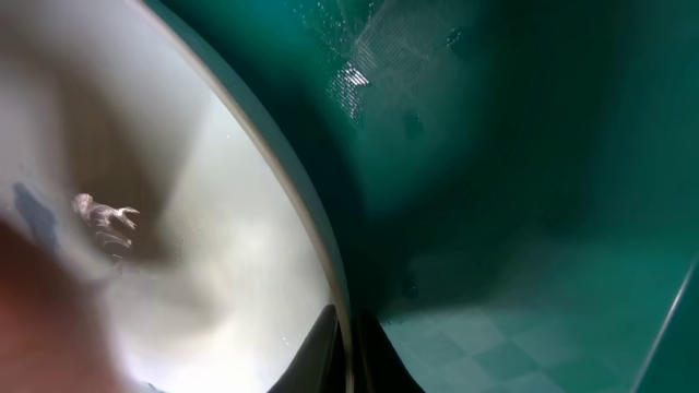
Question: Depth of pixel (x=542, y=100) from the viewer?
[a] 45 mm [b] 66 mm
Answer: [b]

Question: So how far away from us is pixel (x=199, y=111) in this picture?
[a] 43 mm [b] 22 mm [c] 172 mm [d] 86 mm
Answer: [d]

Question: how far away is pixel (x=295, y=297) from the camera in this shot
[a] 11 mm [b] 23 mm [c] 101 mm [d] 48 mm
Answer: [c]

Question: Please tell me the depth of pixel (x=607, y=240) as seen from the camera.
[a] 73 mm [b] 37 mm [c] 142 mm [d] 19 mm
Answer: [a]

